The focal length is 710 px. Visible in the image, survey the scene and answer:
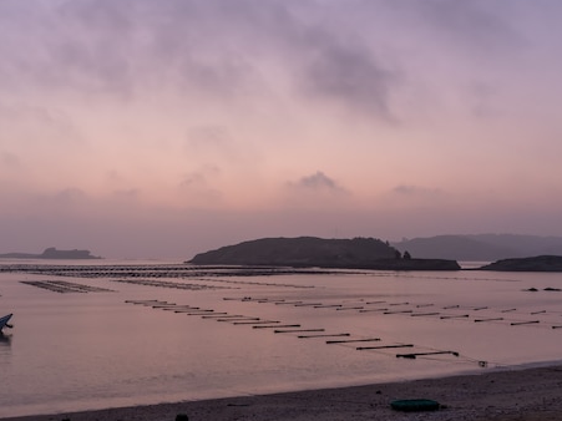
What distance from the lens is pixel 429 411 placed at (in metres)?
14.9

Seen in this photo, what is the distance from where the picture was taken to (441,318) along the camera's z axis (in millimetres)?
44263

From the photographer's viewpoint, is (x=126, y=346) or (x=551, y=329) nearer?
(x=126, y=346)

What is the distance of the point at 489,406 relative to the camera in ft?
51.5

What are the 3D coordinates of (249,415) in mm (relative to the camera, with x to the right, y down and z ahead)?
(-663, 4346, 15055)

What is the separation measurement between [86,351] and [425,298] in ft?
143

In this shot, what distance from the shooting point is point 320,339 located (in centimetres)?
3182

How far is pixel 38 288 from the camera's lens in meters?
76.1

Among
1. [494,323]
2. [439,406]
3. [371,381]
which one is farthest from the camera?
[494,323]

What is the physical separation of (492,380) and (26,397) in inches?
496

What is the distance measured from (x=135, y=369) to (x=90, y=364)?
1.89 metres

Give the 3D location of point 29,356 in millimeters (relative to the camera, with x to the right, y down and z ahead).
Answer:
(-9036, 5263, 25133)

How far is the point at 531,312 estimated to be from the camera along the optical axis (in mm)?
49801

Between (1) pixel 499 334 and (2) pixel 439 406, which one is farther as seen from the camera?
(1) pixel 499 334

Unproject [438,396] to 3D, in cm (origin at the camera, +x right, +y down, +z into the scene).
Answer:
(378, 450, 1738)

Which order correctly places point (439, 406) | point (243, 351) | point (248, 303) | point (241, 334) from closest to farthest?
point (439, 406)
point (243, 351)
point (241, 334)
point (248, 303)

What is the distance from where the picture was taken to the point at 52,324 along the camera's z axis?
122 ft

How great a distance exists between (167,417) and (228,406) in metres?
1.69

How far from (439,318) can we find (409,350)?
16684 mm

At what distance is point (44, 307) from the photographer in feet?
163

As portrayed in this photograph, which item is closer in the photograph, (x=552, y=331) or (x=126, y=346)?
(x=126, y=346)

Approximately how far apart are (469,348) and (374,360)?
609 centimetres

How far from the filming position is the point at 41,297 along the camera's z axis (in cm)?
6119
